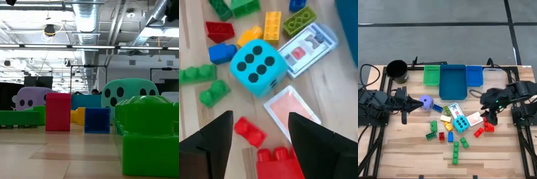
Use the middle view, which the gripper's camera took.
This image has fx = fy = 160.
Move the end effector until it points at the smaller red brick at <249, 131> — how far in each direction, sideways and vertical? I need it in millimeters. 4 mm to the left and 130 mm down
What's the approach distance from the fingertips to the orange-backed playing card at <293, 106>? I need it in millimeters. 181 mm
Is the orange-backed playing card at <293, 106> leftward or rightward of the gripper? right
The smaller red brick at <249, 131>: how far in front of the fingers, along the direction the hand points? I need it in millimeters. 169 mm
